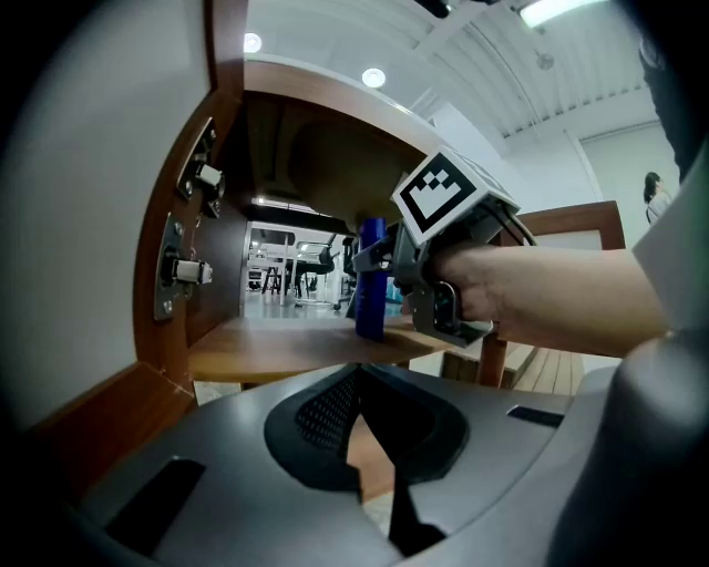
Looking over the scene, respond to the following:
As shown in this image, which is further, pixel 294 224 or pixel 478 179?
pixel 294 224

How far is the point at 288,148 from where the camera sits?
25.7 cm

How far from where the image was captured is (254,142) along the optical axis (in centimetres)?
22.7

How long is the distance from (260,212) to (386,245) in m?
0.415

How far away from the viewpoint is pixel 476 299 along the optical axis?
0.132 m

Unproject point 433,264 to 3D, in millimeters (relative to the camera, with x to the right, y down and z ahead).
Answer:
(75, -18, 151)

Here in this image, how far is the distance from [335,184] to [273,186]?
228mm

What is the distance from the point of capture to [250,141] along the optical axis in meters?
0.222

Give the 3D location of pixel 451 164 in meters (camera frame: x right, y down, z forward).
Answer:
(0.077, -0.095, 0.107)

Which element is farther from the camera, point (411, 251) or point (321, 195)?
point (321, 195)

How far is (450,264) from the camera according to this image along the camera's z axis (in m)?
0.141

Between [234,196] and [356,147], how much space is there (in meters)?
0.221

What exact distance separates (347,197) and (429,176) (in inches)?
8.54

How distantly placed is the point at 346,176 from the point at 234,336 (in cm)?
30.5

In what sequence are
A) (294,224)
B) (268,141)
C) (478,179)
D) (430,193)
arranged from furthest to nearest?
(294,224) > (268,141) > (430,193) > (478,179)

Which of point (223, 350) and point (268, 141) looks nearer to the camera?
point (223, 350)

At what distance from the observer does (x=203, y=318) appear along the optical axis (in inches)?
6.51

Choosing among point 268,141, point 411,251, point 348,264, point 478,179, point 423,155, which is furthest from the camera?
point 348,264

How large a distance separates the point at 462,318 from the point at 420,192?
0.122 m

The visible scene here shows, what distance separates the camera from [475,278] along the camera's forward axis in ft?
0.423

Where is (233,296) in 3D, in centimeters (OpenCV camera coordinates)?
(-26.4, 2.9, 31.4)

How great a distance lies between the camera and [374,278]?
239mm

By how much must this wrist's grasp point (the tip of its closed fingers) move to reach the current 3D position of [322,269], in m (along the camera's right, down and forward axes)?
(-0.340, -0.187, 1.581)

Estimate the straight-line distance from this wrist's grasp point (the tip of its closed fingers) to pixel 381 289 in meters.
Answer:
0.143

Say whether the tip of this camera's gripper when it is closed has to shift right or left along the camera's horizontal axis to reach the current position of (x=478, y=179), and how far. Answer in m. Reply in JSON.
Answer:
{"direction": "right", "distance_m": 0.082}

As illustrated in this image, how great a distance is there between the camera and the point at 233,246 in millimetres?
284
